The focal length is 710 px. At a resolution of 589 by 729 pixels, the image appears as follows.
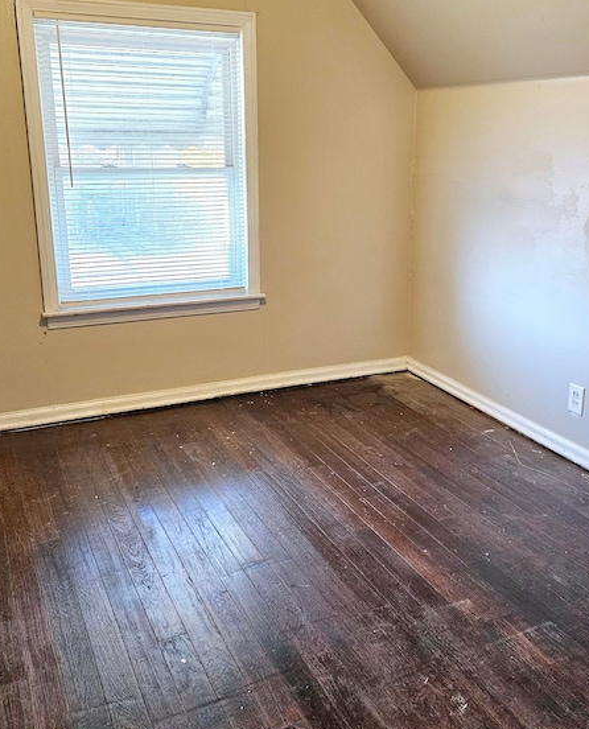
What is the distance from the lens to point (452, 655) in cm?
198

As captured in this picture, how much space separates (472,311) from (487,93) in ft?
3.60

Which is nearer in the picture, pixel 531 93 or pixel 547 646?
pixel 547 646

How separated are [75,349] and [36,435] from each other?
0.46 meters

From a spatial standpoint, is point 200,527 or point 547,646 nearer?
point 547,646

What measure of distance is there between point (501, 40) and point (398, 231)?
132 cm

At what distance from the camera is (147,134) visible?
11.6 feet

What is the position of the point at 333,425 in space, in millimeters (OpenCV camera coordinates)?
(199, 311, 3599)

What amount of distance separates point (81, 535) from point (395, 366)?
2361 millimetres

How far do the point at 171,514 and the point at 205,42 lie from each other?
2298 millimetres

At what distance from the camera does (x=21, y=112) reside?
326 cm

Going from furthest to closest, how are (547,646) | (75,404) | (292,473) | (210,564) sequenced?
(75,404)
(292,473)
(210,564)
(547,646)

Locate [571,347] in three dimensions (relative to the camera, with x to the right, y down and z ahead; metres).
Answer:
(1.24, -0.07, 3.15)

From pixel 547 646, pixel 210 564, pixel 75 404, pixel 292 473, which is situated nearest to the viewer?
pixel 547 646

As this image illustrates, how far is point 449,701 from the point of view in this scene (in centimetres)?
181

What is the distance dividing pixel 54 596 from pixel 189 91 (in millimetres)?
2458

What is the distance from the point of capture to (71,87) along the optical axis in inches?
132

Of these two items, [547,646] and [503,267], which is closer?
[547,646]

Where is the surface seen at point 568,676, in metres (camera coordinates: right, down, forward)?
(0.74, 0.84, 1.89)

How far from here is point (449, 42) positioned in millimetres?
3426

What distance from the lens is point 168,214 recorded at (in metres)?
3.66

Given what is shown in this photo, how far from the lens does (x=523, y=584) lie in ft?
7.49

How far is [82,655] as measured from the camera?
6.64 ft
